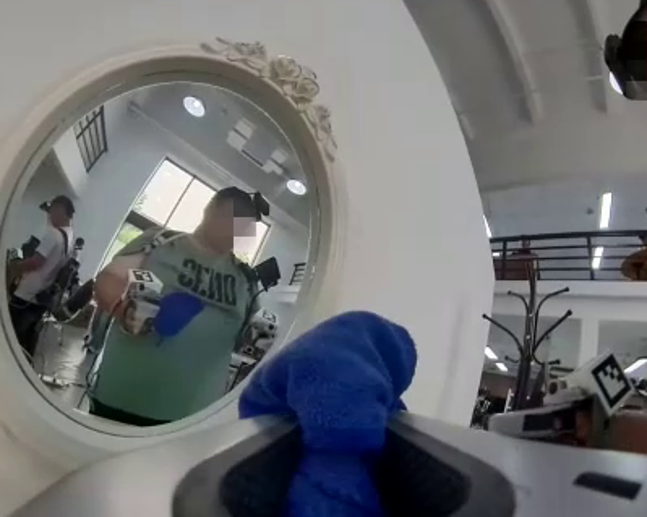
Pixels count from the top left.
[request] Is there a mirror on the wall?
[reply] Yes, there is a mirror on the wall.
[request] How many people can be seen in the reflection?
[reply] Two people.
[request] What's the distance to the point at <247, 365> from the camera position? No need to be exact.
[reply] 37 cm
[request] If I'm looking through this camera, how far away is the crumpled blue terry cloth at <333, 360>? No need to be exact.
[reply] 9 cm
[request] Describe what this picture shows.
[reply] A gripper holds a bunched-up piece of fabric near a white wall with an ornate frame, which reflects people in a bright room, while a coat stand and a railing are visible to the right.
[request] What depth does the camera see the point at <295, 145> at? No need to be exact.
[reply] 46 cm
[request] Give an estimate of the distance between the crumpled blue terry cloth at <333, 360> and the point at <203, 209>. No need to be exact.
[reply] 36 cm
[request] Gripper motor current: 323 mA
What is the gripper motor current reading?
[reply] 323 mA.
